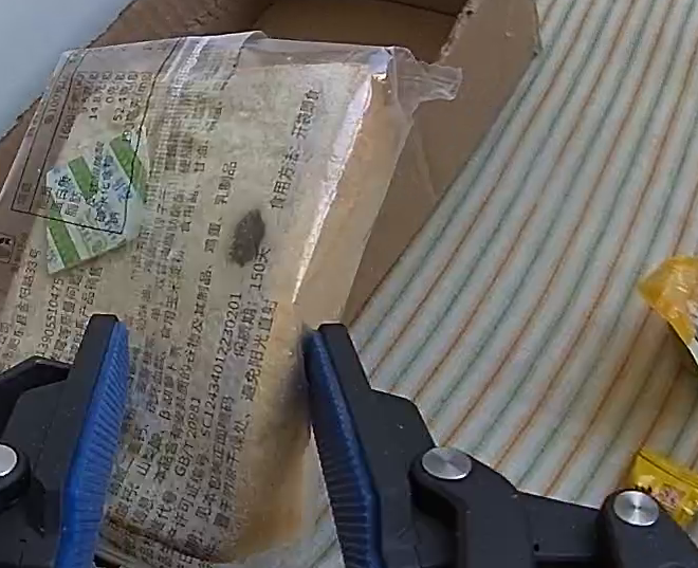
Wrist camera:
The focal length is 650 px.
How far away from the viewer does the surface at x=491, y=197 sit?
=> 24.5 centimetres.
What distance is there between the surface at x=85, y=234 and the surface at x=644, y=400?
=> 17.1 centimetres.
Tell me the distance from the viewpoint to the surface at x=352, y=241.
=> 12.3 centimetres.
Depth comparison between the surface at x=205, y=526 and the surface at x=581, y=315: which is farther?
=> The surface at x=581, y=315.
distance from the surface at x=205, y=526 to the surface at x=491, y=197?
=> 17.6 centimetres.
